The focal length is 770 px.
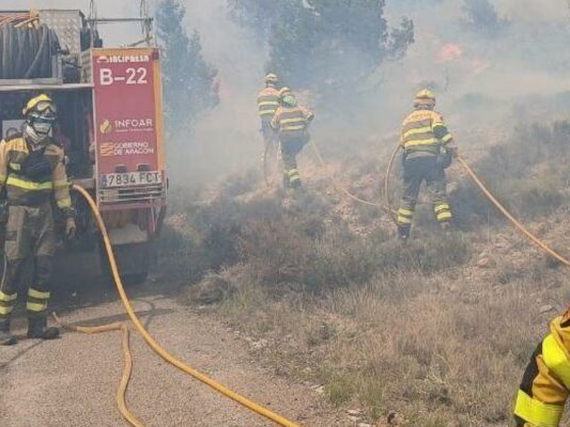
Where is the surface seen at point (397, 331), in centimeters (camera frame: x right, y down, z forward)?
(90, 94, 615)

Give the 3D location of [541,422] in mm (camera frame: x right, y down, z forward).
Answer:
(727, 592, 2177)

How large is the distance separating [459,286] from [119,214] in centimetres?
385

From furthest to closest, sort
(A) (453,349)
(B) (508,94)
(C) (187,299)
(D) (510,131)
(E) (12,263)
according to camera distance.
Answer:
1. (B) (508,94)
2. (D) (510,131)
3. (C) (187,299)
4. (E) (12,263)
5. (A) (453,349)

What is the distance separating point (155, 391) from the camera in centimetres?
552

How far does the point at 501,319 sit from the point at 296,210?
22.7ft

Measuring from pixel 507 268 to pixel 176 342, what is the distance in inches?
153

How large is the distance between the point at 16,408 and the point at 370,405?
94.3 inches

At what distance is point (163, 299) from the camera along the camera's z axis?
28.5ft

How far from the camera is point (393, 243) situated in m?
10.2

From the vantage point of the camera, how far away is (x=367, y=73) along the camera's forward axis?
27.2 metres

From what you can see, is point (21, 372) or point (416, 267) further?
point (416, 267)

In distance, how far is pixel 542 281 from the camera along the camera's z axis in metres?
8.06

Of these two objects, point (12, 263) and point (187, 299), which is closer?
point (12, 263)

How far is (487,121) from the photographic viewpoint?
2229 cm

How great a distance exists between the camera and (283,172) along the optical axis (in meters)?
15.8

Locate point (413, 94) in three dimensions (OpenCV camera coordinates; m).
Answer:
(5.91, -5.48, 35.45)

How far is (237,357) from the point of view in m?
6.26

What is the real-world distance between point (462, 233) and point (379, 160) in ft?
22.3

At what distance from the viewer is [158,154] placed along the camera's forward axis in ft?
28.2

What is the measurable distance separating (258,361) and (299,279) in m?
2.22

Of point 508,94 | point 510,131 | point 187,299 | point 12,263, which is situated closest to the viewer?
point 12,263

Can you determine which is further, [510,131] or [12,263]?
[510,131]
